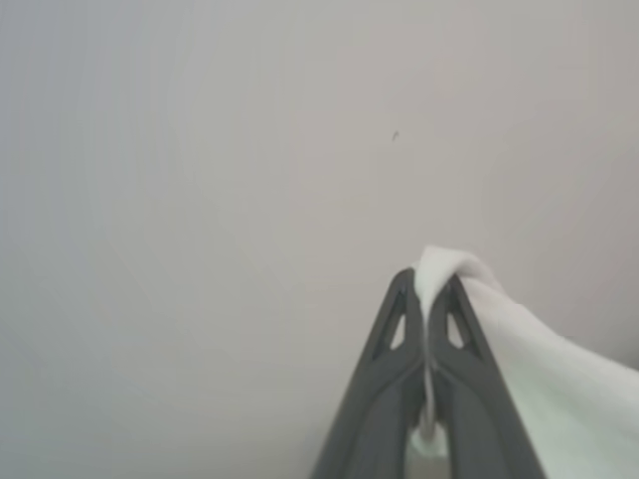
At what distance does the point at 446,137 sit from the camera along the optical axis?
0.390 m

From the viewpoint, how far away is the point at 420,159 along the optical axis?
406mm

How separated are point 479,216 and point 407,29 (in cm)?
18.1

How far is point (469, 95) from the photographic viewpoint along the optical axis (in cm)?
36.6

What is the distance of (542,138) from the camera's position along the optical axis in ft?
1.253

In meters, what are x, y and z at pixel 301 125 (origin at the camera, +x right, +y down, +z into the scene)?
(-0.014, -0.091, 0.399)

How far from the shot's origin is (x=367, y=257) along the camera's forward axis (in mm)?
475

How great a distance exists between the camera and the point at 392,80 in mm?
366

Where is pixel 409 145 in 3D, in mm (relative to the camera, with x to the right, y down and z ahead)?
(73, -78, 399)

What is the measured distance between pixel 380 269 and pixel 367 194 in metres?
0.085

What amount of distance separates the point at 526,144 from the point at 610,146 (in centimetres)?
7.6

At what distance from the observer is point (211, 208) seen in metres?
0.455

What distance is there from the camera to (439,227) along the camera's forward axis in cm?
44.8

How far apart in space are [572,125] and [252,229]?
292mm

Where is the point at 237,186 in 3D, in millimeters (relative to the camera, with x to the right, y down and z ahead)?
(-66, -46, 441)

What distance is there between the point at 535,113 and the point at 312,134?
0.596 feet

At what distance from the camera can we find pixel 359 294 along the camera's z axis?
0.501 metres
